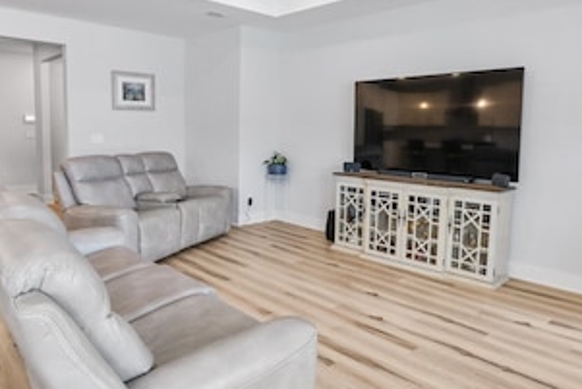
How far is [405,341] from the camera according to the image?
272 centimetres

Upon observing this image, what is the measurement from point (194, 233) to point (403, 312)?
230 cm

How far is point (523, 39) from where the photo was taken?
3.61 metres

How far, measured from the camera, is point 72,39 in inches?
202

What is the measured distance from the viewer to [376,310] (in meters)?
3.14

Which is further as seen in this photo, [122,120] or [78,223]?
[122,120]

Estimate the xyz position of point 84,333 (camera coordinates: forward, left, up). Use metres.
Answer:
(1.27, 0.58, -0.39)

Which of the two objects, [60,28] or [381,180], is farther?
[60,28]

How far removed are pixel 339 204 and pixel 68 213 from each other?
2583 millimetres

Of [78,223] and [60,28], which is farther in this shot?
[60,28]

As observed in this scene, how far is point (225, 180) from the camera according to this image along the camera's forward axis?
5.70m

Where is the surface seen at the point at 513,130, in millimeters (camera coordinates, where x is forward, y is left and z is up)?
(3566, -1807, 534)

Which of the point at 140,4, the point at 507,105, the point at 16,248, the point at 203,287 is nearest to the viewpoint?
the point at 16,248

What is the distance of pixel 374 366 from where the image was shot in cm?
244

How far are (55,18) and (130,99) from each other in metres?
1.26

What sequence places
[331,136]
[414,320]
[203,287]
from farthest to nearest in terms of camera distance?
1. [331,136]
2. [414,320]
3. [203,287]

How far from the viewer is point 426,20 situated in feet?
13.7

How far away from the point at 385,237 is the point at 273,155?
210cm

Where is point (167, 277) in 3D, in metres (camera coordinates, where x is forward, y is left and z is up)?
(2.36, 0.65, -0.43)

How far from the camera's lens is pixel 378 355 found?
255 cm

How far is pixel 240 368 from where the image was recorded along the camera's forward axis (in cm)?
137

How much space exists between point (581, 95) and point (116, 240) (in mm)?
3575

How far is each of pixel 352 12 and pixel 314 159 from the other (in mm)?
1767
